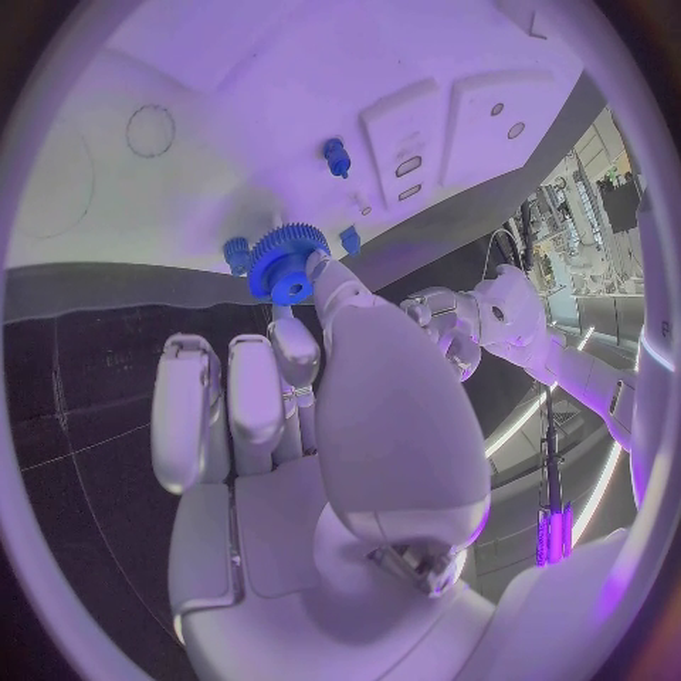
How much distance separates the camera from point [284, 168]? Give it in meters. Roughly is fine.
around 0.10 meters
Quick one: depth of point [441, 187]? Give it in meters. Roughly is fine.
around 0.17 meters
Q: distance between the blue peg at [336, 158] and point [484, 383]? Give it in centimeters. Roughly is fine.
around 144 centimeters
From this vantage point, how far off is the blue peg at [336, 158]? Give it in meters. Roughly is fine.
around 0.09 meters
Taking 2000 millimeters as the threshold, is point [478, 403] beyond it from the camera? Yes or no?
no
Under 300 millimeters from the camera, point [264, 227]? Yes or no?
yes
